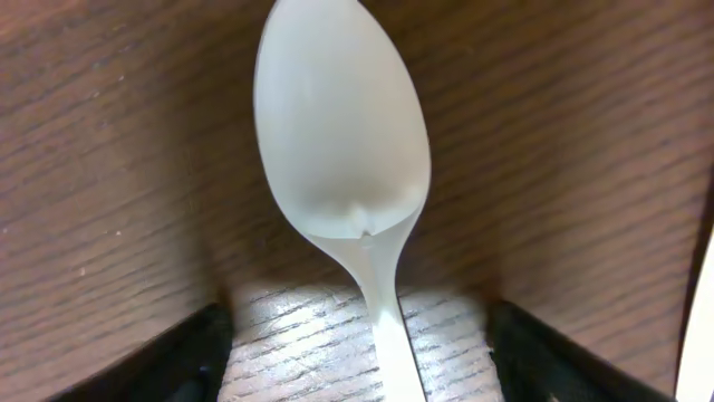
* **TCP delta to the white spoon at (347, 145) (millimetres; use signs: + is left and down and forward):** [1, -47, 11]
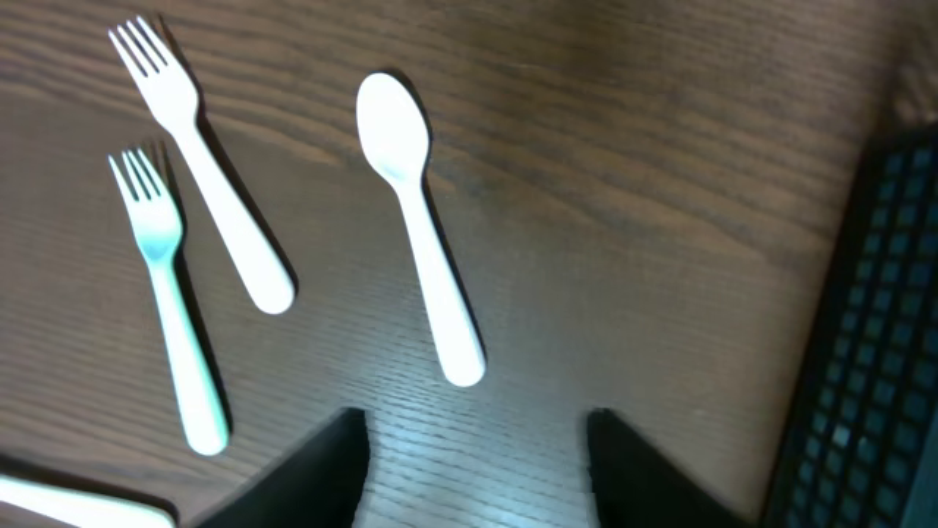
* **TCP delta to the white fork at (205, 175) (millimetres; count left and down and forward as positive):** [136, -7, 166]
